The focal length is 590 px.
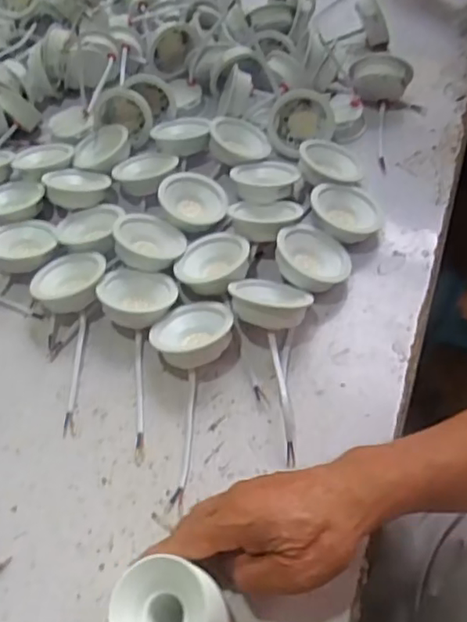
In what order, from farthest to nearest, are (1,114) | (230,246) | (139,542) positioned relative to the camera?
1. (1,114)
2. (230,246)
3. (139,542)

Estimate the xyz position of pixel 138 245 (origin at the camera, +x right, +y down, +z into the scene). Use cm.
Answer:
(-9.5, -6.5, 57.2)

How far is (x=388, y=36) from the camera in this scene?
759mm

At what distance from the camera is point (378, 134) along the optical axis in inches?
26.09

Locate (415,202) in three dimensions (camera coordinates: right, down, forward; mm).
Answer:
(182, -111, 601)

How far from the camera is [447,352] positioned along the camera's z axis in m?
1.218

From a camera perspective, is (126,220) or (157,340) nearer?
(157,340)

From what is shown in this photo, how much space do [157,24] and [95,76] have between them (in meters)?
0.121

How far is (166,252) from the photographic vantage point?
574 millimetres

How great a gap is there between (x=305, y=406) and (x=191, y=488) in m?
0.111

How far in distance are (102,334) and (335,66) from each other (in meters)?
0.397

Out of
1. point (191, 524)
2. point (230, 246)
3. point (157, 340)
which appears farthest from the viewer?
point (230, 246)

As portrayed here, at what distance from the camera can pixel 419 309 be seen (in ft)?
1.747

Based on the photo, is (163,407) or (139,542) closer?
(139,542)

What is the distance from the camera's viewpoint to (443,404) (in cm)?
126.0

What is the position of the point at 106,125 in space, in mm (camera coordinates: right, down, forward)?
(-150, -219, 670)

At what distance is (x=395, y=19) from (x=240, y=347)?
0.530 m

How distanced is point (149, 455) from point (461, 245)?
0.708 meters

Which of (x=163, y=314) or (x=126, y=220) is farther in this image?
(x=126, y=220)

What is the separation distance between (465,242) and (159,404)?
676mm

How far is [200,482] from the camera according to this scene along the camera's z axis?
458 millimetres

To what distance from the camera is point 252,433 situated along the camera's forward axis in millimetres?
478

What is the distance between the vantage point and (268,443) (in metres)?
0.474
